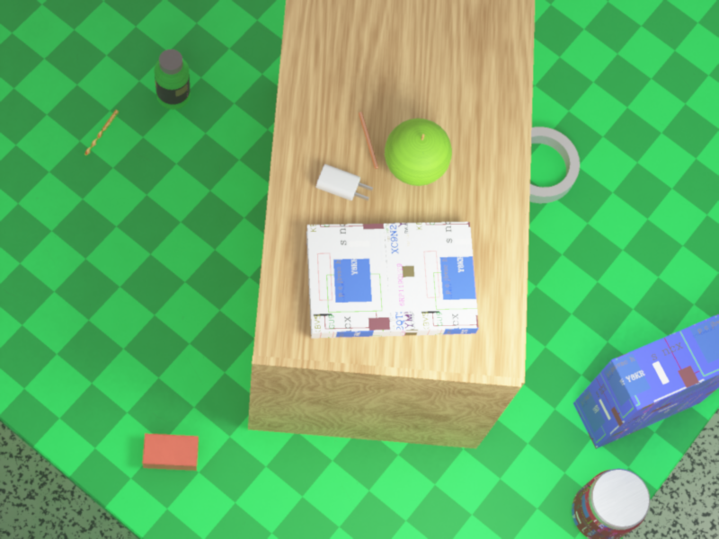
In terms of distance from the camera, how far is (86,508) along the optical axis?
2430 mm

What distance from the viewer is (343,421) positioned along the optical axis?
1789mm

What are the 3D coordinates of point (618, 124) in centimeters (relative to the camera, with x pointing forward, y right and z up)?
(204.7, 35.9, 20.1)

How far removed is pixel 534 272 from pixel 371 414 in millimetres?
349

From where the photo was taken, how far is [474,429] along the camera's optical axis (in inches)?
70.27

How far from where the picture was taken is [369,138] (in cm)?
167.1

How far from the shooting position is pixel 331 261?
1600mm

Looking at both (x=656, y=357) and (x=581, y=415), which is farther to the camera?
(x=581, y=415)

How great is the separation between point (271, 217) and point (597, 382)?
458 mm

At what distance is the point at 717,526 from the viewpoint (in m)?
2.510

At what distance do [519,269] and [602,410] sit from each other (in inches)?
10.71

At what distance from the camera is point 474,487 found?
1.860 m

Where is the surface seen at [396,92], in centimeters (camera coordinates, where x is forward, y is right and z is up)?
(169.7, 4.3, 20.3)

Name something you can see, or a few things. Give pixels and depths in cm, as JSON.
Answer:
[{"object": "book", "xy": [391, 279], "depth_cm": 159.9}, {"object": "bottle", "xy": [172, 80], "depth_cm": 192.5}]

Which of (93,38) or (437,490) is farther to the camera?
(93,38)

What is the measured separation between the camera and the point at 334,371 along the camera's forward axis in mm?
1582

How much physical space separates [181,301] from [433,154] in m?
0.464
